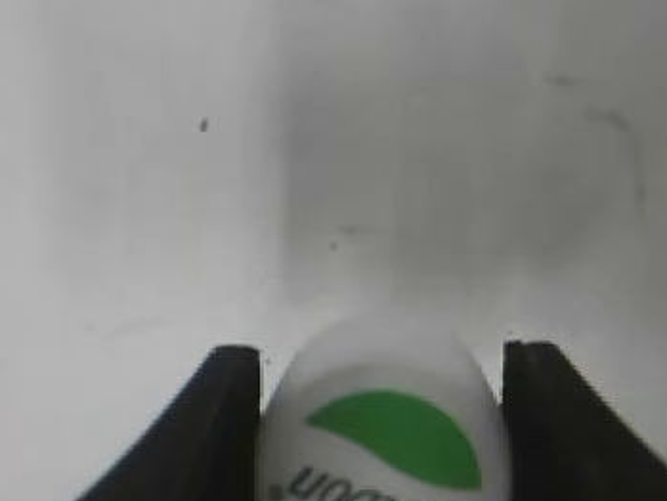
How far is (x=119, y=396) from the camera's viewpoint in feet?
0.509

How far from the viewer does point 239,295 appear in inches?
5.73

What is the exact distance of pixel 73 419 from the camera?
158 millimetres

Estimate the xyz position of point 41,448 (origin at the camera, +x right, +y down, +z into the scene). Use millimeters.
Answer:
(-48, 33, 161)

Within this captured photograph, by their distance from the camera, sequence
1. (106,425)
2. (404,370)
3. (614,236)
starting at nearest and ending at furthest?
(404,370), (614,236), (106,425)

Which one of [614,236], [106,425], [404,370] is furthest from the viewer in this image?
[106,425]

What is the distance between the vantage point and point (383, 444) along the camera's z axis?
106 mm

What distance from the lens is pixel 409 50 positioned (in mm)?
129

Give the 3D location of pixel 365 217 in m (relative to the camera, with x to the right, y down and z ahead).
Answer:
(0.005, -0.005, 0.138)

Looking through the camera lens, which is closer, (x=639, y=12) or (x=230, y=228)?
(x=639, y=12)

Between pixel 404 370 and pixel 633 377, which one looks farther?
pixel 633 377

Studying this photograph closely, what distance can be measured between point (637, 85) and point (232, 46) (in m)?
0.057

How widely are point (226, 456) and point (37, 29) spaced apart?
7.3 centimetres

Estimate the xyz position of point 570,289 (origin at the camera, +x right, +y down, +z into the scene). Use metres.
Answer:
(0.035, 0.006, 0.136)

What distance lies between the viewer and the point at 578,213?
132 mm

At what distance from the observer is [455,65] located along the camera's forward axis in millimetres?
128

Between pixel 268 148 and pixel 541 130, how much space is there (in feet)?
0.129

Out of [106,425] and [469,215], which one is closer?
[469,215]

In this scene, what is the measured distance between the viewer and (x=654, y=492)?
0.082m

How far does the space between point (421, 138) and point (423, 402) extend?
0.042 meters

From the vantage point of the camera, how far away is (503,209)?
13.4 centimetres

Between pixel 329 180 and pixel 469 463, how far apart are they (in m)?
0.048
